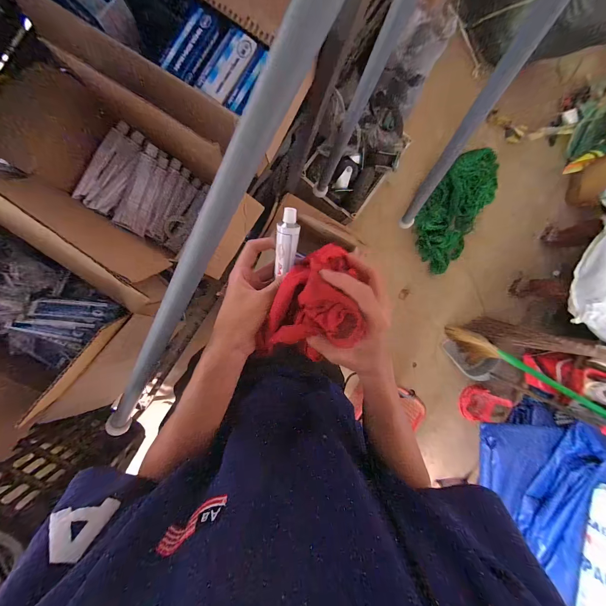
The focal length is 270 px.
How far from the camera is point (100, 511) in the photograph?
0.260 meters

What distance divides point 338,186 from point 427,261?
62.9 centimetres

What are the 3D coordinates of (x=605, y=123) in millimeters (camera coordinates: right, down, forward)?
(1717, -1017, 1518)

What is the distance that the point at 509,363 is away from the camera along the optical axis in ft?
4.770

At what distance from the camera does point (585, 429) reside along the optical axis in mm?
1018

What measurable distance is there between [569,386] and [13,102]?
193.3cm

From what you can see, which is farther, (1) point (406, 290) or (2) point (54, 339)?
(1) point (406, 290)

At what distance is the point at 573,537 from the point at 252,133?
61.79 inches

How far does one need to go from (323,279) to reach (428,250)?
52.63 inches

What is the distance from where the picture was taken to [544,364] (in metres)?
1.341

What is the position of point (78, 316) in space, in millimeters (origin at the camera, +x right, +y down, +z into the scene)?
(-301, 18, 359)

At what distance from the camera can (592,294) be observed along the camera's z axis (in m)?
1.048

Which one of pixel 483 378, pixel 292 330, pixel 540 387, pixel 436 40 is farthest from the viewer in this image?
pixel 483 378

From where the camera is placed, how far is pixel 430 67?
3.698 ft

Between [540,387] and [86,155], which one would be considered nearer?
[86,155]

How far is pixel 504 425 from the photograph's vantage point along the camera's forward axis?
3.631 feet

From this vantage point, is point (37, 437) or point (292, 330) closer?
point (292, 330)

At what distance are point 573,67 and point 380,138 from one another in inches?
54.03

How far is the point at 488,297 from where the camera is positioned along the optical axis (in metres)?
1.811

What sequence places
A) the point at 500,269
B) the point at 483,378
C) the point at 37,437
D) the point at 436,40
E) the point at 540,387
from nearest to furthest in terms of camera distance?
the point at 37,437, the point at 436,40, the point at 540,387, the point at 483,378, the point at 500,269

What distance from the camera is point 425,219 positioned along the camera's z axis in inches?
52.59

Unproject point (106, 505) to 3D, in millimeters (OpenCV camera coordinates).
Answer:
(-197, 203, 268)

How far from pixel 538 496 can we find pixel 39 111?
1.737 m
